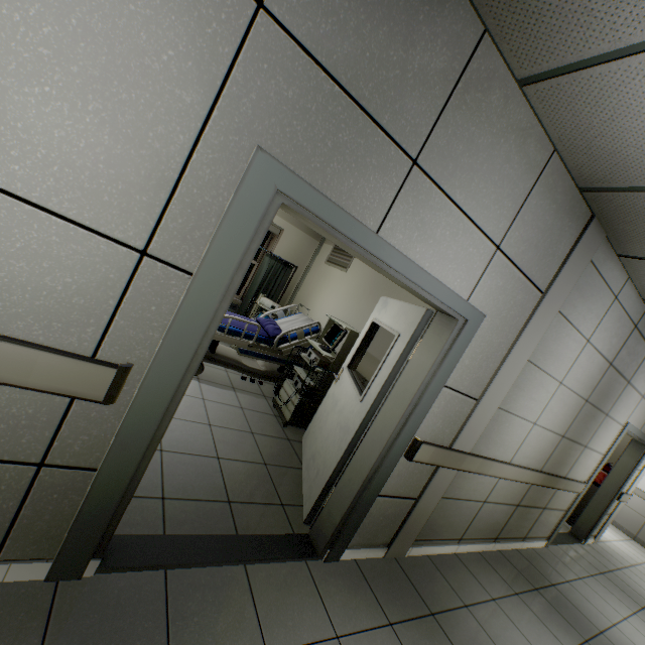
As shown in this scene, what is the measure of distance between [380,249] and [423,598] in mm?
2822

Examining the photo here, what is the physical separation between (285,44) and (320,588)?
306 cm

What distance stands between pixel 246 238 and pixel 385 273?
0.87 metres

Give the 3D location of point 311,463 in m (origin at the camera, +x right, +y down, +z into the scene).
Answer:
(-0.11, 1.40, 3.22)

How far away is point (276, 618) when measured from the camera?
188 centimetres

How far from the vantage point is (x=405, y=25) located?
55.6 inches

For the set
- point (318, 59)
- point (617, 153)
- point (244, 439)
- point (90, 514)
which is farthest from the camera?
point (244, 439)

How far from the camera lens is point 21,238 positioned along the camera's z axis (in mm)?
1091

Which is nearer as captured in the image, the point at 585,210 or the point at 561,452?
the point at 585,210

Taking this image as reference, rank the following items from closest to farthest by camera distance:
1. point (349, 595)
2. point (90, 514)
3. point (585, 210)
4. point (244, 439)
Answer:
point (90, 514), point (349, 595), point (585, 210), point (244, 439)

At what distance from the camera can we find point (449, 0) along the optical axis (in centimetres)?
146

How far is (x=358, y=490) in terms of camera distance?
2.36 meters

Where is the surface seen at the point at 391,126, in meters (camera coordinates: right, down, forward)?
(0.33, -0.94, 1.54)

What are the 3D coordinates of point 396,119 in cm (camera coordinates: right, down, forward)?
(35, -97, 154)

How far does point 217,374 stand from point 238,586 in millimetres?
2956

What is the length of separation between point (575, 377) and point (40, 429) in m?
4.30

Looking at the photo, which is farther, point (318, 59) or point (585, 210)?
point (585, 210)

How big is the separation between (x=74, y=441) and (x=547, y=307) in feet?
10.6

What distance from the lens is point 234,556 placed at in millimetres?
2078

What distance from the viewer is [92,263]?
1.20 m

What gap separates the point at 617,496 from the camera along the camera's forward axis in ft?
18.6

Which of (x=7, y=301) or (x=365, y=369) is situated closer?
(x=7, y=301)

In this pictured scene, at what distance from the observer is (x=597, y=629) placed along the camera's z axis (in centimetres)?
346
